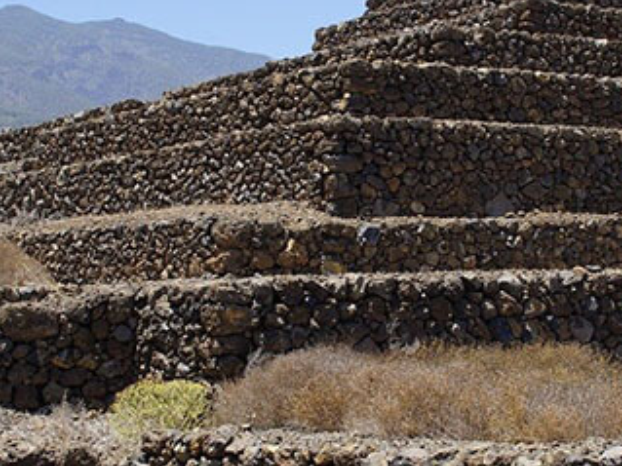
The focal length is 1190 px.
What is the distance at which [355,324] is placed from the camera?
13.3 meters

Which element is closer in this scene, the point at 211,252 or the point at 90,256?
the point at 211,252

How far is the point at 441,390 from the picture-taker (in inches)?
394

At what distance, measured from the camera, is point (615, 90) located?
19669 mm

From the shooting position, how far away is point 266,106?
18.8 metres

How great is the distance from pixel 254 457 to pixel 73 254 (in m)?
9.68

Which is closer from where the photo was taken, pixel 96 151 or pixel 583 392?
pixel 583 392

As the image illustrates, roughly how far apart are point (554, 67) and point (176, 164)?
6.75 metres

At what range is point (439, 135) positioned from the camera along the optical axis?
16.8 m

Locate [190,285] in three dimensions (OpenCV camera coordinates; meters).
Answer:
(-1.38, 0.60, 13.65)

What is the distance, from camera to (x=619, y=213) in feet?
57.3

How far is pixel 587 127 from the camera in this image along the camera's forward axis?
1881 cm

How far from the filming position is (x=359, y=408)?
1020 centimetres

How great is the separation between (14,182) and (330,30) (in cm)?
716

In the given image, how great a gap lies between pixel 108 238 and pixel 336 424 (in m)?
8.54

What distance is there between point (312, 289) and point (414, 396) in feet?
11.5

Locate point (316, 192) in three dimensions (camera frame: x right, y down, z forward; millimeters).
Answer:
(83, -558, 16219)

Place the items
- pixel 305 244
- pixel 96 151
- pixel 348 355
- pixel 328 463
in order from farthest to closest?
pixel 96 151
pixel 305 244
pixel 348 355
pixel 328 463

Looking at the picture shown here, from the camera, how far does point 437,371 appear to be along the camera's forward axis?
36.2 ft

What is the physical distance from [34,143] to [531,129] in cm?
1274

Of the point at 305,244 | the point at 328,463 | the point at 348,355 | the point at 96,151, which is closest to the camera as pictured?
the point at 328,463

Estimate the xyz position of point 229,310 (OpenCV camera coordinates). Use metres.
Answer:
(-0.90, 0.86, 13.13)

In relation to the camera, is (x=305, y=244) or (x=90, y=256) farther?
(x=90, y=256)
